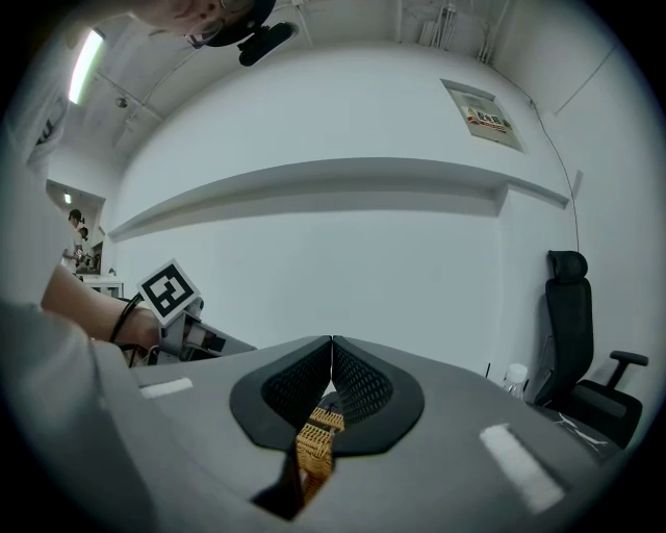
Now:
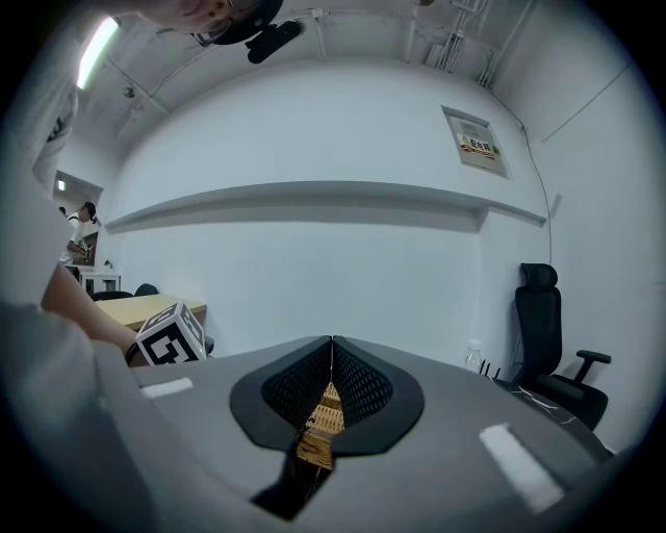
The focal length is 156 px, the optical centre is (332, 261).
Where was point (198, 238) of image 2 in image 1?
[188, 241]
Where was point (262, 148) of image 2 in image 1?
[244, 138]
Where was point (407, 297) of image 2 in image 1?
[418, 297]
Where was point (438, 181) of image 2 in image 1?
[447, 154]
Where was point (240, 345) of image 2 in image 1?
hidden
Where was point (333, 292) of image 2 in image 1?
[328, 293]
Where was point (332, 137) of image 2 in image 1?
[318, 117]
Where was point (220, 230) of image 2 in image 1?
[207, 230]
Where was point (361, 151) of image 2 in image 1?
[351, 126]
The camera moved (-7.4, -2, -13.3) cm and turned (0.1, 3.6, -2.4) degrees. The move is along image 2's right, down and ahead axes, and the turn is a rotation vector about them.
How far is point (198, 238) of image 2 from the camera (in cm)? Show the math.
Same point in image 1: (188, 241)
Lens distortion: too large to triangulate
Depth ≈ 91.2 cm
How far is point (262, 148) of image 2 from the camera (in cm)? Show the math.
Same point in image 1: (244, 138)
Lens distortion: too large to triangulate
Depth ≈ 73.9 cm
